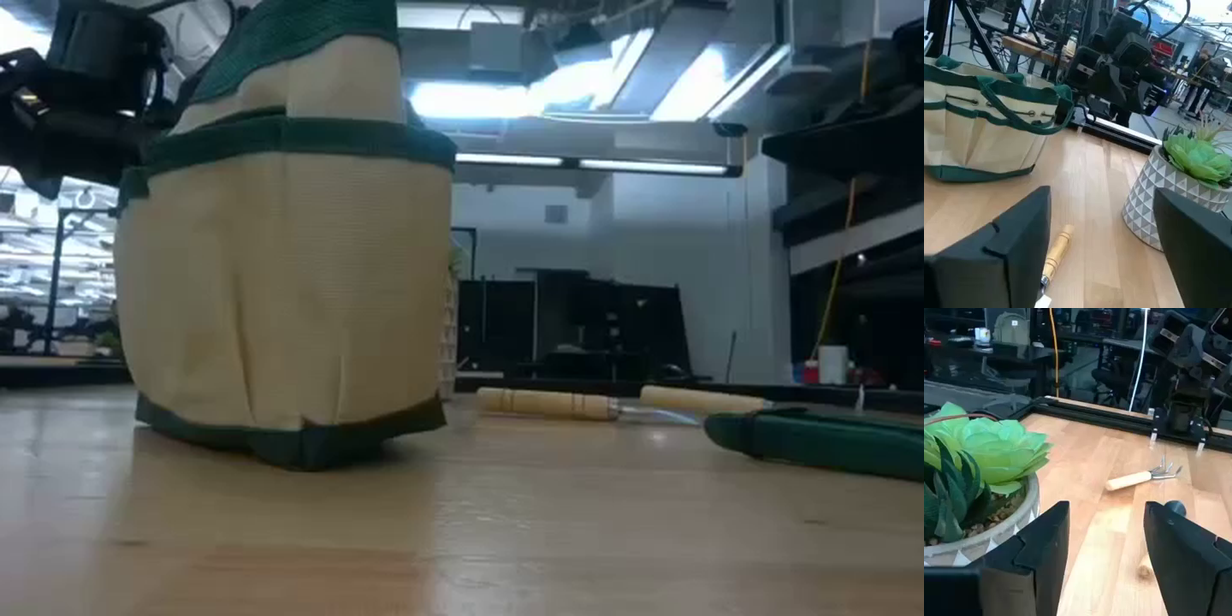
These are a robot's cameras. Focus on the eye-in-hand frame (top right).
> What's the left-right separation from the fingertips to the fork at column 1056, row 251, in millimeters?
Roughly 39 mm to the left.
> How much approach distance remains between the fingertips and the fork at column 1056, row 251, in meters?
Roughly 0.166 m ahead of the tips.
